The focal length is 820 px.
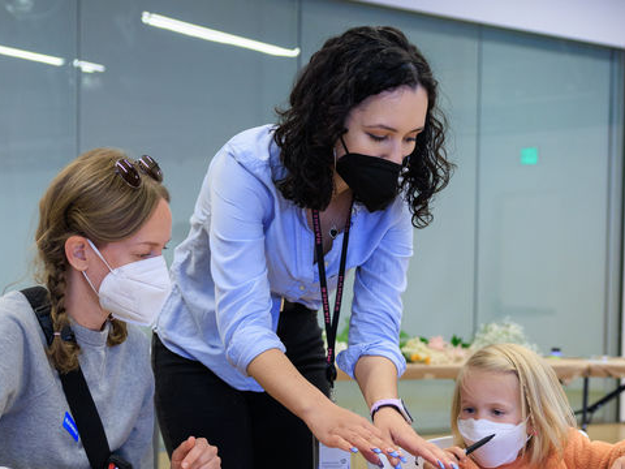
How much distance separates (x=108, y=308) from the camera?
1.57 meters

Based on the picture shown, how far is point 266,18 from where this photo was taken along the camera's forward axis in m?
5.62

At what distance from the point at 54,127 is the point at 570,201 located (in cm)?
426

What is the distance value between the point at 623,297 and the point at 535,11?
2.53 metres

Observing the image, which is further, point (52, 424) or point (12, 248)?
point (12, 248)

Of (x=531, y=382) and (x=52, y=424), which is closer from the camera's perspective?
(x=52, y=424)

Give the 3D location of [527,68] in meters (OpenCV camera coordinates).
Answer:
(1.76, -1.36, 6.75)

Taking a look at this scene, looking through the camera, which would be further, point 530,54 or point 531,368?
point 530,54

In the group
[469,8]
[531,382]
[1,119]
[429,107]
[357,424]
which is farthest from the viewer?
[469,8]

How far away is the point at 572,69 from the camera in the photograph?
22.8 feet

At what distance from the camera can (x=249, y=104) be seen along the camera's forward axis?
221 inches

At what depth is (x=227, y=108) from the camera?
5.52 meters

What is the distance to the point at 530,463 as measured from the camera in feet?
6.70

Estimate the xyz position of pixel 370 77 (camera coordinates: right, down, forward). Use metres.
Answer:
(0.10, -0.28, 1.45)

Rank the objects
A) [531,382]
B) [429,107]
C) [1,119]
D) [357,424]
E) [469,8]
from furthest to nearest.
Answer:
[469,8], [1,119], [531,382], [429,107], [357,424]

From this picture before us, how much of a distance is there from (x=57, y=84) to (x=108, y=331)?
3701 mm

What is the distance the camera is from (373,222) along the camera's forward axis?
1720 millimetres

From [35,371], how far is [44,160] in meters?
3.80

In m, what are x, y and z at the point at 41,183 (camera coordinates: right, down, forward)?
(-1.65, -0.31, 4.93)

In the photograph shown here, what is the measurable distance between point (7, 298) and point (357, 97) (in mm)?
705

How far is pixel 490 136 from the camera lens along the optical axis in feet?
21.5

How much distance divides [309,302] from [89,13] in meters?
3.78

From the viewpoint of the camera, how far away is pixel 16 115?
191 inches
